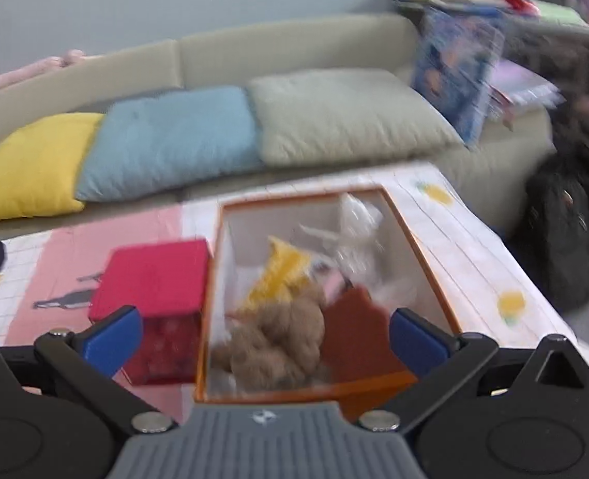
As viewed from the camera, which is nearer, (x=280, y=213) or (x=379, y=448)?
(x=379, y=448)

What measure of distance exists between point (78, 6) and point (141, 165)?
1087mm

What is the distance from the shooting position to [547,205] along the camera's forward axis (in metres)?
0.793

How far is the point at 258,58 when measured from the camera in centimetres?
132.3

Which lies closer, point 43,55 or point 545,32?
point 545,32

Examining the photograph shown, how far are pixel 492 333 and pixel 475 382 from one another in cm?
40.9

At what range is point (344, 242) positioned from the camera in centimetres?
48.5

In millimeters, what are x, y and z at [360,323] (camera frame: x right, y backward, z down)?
(60, -345, 76)

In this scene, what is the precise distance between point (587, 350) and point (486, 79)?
2.316ft

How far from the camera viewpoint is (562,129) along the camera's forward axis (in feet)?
5.659

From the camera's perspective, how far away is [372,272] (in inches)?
19.04

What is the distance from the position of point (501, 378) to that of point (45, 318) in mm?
606

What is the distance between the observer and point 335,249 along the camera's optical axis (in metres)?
0.504

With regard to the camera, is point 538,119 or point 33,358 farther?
point 538,119

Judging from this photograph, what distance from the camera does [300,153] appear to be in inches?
30.28

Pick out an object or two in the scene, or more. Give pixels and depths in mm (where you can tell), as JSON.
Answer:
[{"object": "orange box", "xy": [423, 253]}, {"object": "brown plush", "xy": [281, 343], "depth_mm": 296}, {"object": "clear bag", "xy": [359, 227]}]

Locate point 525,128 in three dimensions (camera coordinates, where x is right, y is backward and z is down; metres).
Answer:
(0.648, -0.912, -0.297)

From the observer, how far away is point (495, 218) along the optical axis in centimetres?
95.2
